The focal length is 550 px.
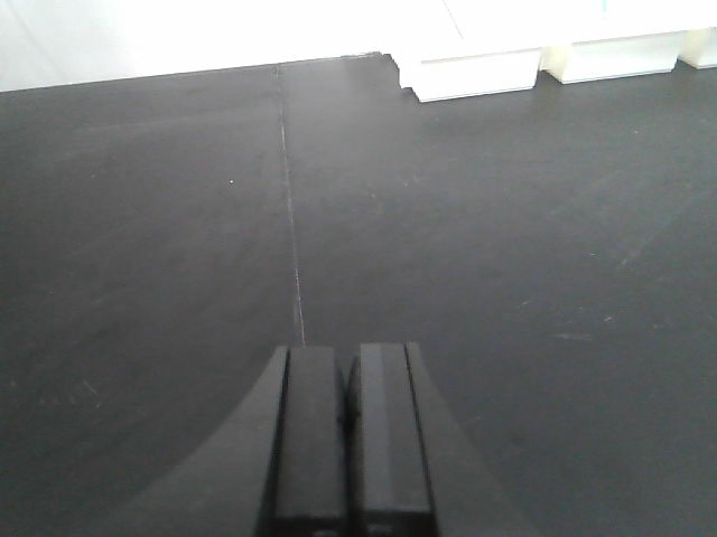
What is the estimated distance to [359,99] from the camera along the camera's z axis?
63.3 centimetres

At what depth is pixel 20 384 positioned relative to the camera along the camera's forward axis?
12.31 inches

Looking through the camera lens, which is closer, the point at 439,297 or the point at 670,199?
the point at 439,297

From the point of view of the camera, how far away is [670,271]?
350mm

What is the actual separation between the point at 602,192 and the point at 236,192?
296 mm

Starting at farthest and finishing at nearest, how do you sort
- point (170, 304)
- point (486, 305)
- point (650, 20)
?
point (650, 20), point (170, 304), point (486, 305)

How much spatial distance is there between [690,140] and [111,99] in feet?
2.08

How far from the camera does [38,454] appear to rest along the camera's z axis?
0.27 metres

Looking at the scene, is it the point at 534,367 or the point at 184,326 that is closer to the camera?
the point at 534,367

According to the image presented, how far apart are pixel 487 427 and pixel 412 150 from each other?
304 mm

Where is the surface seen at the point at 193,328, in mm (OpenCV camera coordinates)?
(-94, 53, 341)

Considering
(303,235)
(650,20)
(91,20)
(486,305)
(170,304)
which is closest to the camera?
(486,305)

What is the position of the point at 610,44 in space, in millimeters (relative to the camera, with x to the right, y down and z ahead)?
(280, -211, 590)

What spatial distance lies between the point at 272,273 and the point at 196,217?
0.350 feet

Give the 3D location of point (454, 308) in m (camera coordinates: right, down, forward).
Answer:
(0.067, 0.040, 0.338)

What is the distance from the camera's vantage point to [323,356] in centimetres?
10.6

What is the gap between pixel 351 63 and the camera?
74.3 cm

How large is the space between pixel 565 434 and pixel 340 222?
8.83 inches

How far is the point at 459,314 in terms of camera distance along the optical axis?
333mm

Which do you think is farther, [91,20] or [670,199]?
[91,20]

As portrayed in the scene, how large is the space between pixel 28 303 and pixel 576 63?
0.57 metres

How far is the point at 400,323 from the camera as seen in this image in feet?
1.08

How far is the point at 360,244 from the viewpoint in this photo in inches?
15.79
